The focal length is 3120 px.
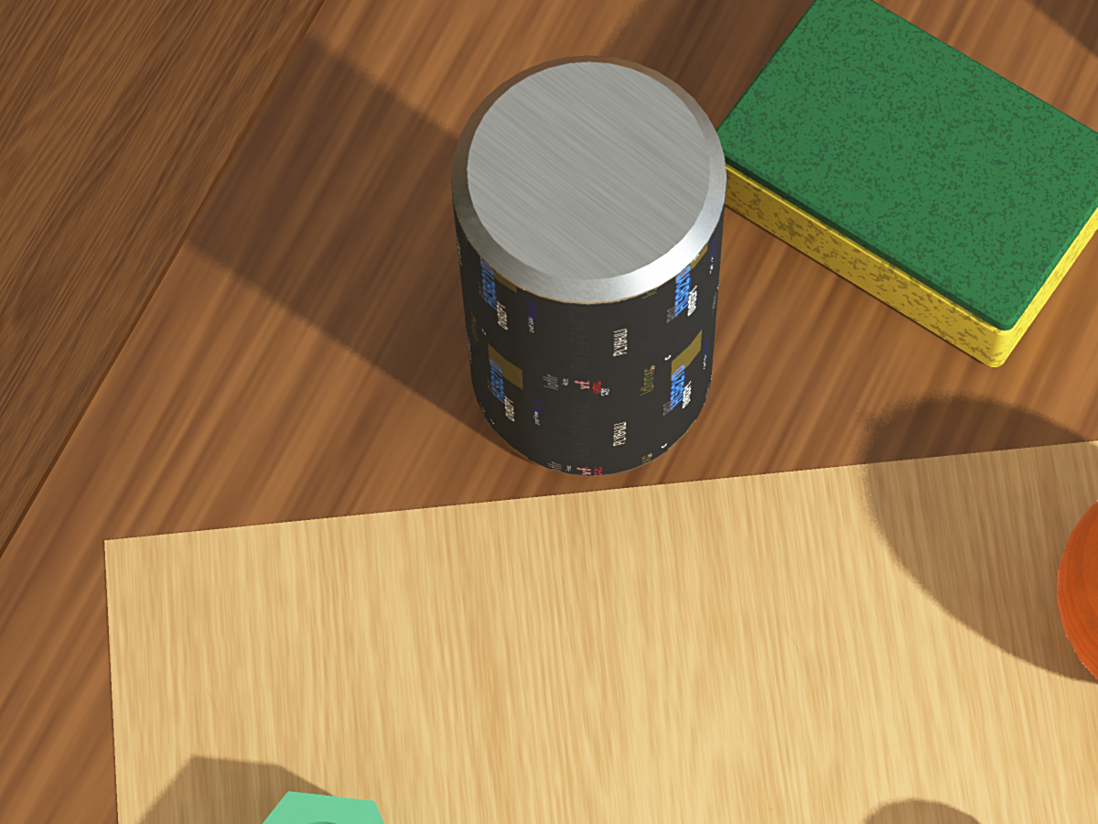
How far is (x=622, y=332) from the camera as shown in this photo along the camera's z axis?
755mm

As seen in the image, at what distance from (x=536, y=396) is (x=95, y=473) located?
0.433 feet

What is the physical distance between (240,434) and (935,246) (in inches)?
7.68

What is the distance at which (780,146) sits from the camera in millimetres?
847

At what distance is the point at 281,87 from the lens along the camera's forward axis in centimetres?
89.3

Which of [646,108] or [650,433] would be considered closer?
[646,108]

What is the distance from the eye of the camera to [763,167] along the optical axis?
33.27 inches

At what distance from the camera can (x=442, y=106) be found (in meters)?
0.889

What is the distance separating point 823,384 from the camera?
0.855 metres

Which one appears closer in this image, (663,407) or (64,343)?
(663,407)

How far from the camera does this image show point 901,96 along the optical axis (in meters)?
0.852

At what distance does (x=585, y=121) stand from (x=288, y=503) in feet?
0.510

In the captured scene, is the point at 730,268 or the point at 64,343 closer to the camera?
the point at 730,268

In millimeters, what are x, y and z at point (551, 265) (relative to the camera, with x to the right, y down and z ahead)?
(1, -34, 735)

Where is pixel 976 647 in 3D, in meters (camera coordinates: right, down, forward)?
(0.113, 0.062, 0.825)

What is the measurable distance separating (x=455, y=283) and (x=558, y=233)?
13.3 cm

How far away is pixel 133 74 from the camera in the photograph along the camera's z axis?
6.233 feet
